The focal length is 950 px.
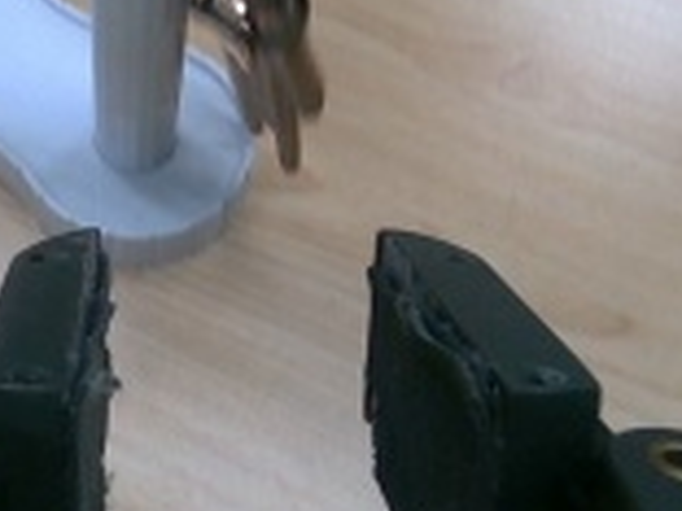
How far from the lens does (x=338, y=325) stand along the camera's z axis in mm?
231

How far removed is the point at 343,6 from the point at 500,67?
0.153ft

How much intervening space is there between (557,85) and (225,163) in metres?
0.101

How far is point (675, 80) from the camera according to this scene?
0.932 feet

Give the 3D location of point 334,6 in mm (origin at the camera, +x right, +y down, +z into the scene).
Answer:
(-3, -70, 273)

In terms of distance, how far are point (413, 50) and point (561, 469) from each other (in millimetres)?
206

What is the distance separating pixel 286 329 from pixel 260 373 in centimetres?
1.3

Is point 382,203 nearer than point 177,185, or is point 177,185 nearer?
point 177,185

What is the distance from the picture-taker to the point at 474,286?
3.73 inches

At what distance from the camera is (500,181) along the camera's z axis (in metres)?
0.258

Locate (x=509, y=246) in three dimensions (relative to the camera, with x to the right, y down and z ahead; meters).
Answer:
(0.041, -0.002, 0.250)

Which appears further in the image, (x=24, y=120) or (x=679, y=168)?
(x=679, y=168)

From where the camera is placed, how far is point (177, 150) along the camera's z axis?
22.7 centimetres

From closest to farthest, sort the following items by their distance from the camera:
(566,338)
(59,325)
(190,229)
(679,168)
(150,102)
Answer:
1. (59,325)
2. (150,102)
3. (190,229)
4. (566,338)
5. (679,168)

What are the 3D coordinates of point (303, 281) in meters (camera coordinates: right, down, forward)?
(-0.010, 0.006, 0.234)

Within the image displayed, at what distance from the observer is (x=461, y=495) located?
0.082 metres

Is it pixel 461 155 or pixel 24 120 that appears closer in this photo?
pixel 24 120

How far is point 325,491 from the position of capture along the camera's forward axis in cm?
21.4

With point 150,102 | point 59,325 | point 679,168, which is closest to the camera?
point 59,325

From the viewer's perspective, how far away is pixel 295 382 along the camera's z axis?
0.223 metres

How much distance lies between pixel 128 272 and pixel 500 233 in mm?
94

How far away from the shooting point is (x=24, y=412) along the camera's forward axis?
7.1 cm

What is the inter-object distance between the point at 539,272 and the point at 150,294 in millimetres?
97
